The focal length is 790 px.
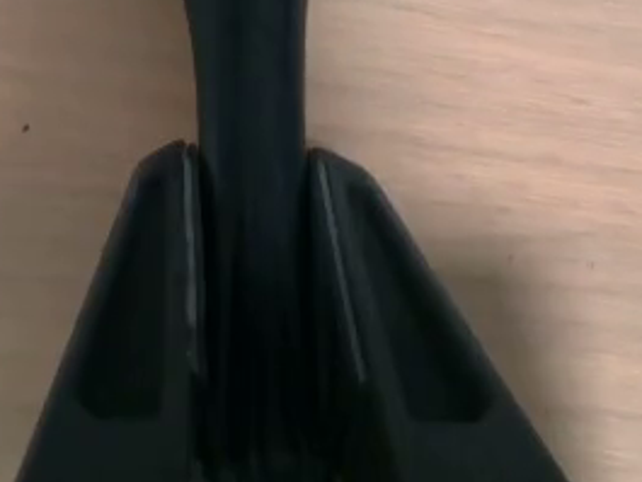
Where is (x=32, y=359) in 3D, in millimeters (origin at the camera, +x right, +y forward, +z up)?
(-52, 136, -21)

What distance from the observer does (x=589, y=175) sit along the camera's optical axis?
0.563ft

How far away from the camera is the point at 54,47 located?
157mm

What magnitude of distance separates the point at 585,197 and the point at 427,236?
3.5 centimetres

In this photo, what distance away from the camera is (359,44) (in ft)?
0.55

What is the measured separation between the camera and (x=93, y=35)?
159 mm

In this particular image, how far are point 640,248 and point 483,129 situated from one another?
3.8 cm

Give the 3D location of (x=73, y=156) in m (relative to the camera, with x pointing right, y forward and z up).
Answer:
(-0.049, 0.151, 0.017)

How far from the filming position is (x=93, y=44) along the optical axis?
159mm

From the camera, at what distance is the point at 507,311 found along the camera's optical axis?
0.16m

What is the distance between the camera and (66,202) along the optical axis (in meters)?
0.15

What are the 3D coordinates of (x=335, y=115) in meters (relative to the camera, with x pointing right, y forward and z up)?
(0.002, 0.164, 0.026)

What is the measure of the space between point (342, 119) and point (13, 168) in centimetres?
6.7

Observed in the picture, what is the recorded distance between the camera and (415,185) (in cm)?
16.3

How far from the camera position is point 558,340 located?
0.517 ft

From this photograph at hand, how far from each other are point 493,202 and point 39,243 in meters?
0.09
